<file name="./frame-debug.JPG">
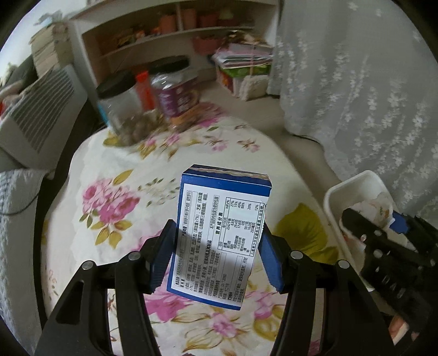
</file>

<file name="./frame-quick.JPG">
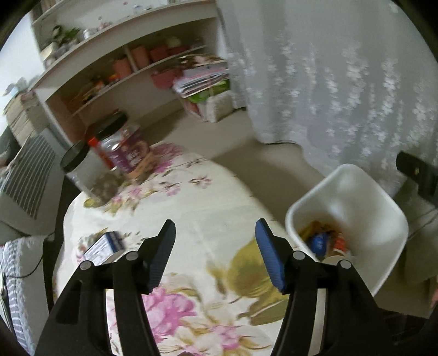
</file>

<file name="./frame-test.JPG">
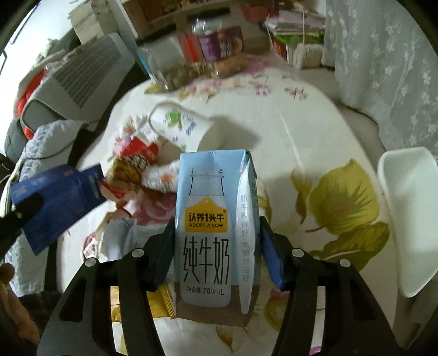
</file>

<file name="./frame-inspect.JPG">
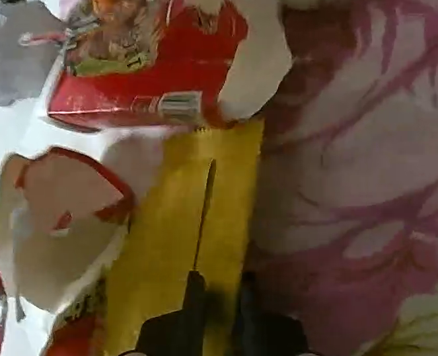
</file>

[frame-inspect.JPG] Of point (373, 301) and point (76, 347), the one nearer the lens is point (373, 301).
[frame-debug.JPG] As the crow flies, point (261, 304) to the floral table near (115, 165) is thirty-eight centimetres.
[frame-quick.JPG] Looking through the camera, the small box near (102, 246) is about twenty-seven centimetres away.
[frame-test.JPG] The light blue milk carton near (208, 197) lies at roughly eleven centimetres from the camera.
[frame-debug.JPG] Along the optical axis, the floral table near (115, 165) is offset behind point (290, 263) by twenty-six centimetres.
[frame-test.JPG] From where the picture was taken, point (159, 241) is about eight centimetres away.
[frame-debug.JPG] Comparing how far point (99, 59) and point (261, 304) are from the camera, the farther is point (99, 59).
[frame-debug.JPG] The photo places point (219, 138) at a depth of thirty-six centimetres.
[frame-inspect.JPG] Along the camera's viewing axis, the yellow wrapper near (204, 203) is fourteen centimetres out.
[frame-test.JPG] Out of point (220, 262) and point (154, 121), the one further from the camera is point (154, 121).
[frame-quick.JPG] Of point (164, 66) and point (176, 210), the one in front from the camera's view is point (176, 210).
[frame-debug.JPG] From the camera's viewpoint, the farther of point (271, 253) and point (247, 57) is point (247, 57).
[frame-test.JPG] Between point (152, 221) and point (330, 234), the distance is twenty-two centimetres.
